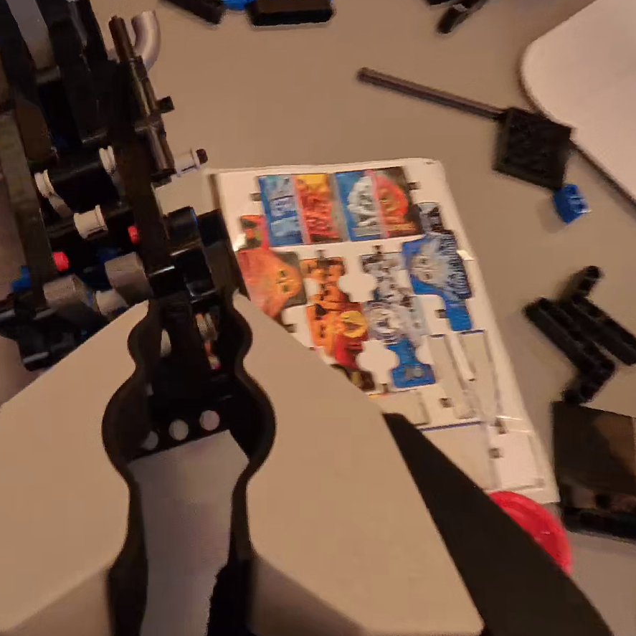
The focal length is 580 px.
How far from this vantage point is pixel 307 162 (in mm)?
251

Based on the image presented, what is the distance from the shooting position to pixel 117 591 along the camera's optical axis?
0.211 feet

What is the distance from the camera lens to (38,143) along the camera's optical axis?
0.15m

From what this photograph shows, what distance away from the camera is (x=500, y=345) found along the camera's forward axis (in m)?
0.25

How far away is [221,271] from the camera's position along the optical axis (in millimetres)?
165

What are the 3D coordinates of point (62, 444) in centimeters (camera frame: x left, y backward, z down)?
(3.9, -8.0, 1.9)

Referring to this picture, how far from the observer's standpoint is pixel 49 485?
0.238 ft

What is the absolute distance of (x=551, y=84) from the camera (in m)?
0.31

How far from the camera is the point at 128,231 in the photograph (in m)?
0.15

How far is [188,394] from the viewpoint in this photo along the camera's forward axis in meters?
0.14
